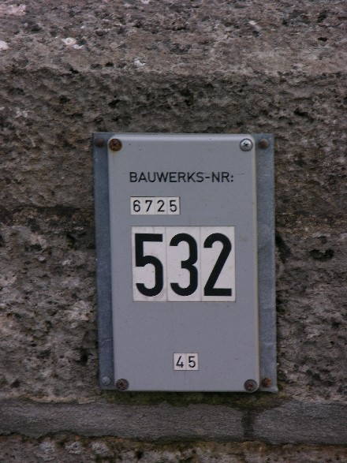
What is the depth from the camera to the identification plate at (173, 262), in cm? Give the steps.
Edge pixels: (183, 134), (183, 391)
Real size across the line of sight ≈ 19.7 cm
Apparent size = 391 - 134 = 257 px
Focal length ≈ 3750 px
Distance = focal length * real size / apparent size = 3750 * 19.7 / 257 = 287.5 cm
